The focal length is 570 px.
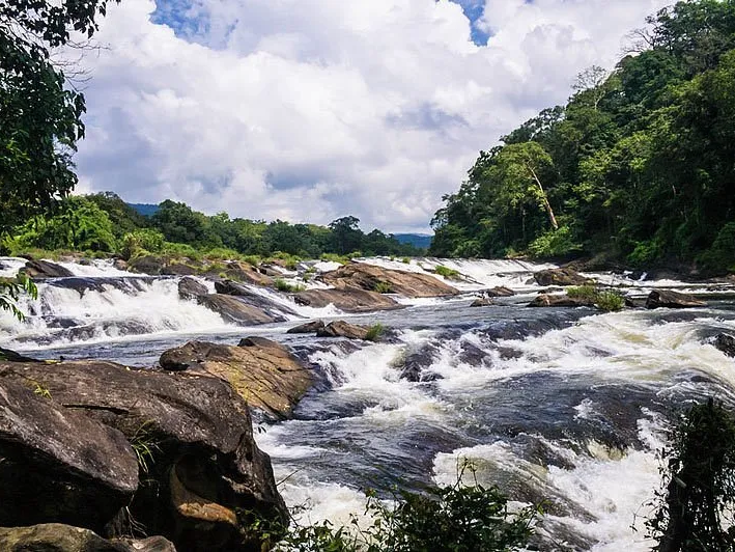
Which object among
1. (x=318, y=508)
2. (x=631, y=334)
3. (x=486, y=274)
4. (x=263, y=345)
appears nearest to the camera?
(x=318, y=508)

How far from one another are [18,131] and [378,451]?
18.6 ft

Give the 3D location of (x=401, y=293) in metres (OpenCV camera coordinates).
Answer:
(1.80, 0.91, 30.42)

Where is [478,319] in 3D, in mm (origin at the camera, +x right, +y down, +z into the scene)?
(3570, 1389, 18616)

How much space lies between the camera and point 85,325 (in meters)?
17.2

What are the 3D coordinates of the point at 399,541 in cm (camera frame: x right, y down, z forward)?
(19, 155, 336)

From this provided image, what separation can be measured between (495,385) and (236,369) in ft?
17.0

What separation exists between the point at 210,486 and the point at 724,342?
13.1 m

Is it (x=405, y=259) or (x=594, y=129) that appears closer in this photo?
(x=405, y=259)

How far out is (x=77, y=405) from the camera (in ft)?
12.4

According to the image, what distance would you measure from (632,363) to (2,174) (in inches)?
483

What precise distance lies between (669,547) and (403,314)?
18.2 meters

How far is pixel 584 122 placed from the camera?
57.1 m

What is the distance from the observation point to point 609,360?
13497mm

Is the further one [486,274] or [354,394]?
[486,274]

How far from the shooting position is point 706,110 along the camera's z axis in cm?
3000

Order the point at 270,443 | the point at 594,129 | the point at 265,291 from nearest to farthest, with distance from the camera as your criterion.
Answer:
the point at 270,443 < the point at 265,291 < the point at 594,129

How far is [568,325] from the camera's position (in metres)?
17.1

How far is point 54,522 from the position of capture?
9.96 feet

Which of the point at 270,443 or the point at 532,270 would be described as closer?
the point at 270,443

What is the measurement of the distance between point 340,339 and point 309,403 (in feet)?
12.7

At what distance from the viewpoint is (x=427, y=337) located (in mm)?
14796

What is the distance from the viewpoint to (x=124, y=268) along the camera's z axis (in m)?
30.6
